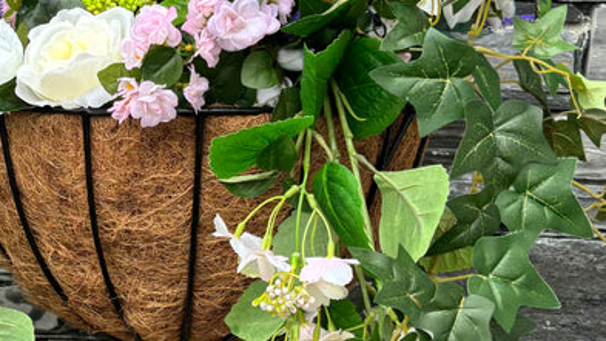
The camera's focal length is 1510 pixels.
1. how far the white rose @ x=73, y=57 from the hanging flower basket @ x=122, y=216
Measured in 3D, the distance from the white rose @ x=73, y=57 to the hanging flower basket @ x=122, y=216 is 4.8 inches.
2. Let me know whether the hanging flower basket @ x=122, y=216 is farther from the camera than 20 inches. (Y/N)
Y
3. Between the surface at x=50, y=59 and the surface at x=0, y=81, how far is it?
The real-world distance between the surface at x=0, y=81 and the surface at x=50, y=59 is approximately 1.5 inches.
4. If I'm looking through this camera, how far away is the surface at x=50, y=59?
From the viewpoint of this photo, the surface at x=50, y=59 is 40.3 inches away.
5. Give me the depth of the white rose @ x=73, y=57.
The range from the camera to the white rose @ x=73, y=57 is 40.1 inches.
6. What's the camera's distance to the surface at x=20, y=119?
Measured from the camera, the surface at x=20, y=119 is 42.1 inches away.
